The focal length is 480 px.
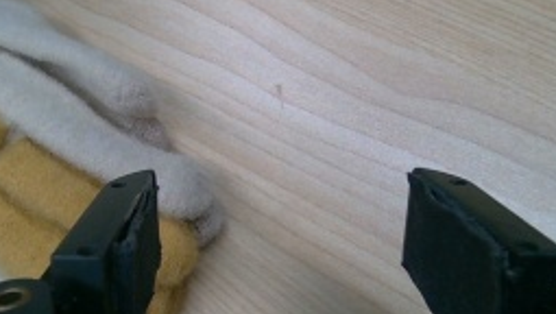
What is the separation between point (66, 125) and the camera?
0.14 meters

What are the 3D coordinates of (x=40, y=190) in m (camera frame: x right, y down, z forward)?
(-0.069, 0.010, 0.133)

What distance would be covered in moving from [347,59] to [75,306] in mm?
133

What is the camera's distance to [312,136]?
0.16 meters

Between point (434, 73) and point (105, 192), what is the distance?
0.404 ft

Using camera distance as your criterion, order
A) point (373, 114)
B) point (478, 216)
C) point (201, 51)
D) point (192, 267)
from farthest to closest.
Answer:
point (201, 51) > point (373, 114) > point (192, 267) > point (478, 216)

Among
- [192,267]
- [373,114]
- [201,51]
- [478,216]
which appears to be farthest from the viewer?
[201,51]

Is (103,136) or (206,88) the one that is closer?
(103,136)

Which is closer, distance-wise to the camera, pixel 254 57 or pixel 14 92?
pixel 14 92

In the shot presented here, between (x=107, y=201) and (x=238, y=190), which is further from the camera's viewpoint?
(x=238, y=190)

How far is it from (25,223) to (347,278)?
3.80 inches

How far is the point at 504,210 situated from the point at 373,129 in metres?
0.08

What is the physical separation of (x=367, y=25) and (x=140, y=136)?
91mm

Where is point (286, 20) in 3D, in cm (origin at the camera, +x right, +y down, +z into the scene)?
(0.3, -5.2, 18.3)

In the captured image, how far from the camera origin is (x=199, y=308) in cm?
14.4

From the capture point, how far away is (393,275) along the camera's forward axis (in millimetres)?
141

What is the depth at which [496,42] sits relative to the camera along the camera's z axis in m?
0.17

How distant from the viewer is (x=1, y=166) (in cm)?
13.5

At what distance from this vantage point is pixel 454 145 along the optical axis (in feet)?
0.51

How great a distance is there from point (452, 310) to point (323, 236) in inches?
2.56

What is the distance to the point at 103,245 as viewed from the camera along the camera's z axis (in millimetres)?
66

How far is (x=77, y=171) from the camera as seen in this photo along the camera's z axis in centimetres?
13.9

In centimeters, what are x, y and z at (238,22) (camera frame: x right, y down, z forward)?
(-1.6, -5.2, 18.6)
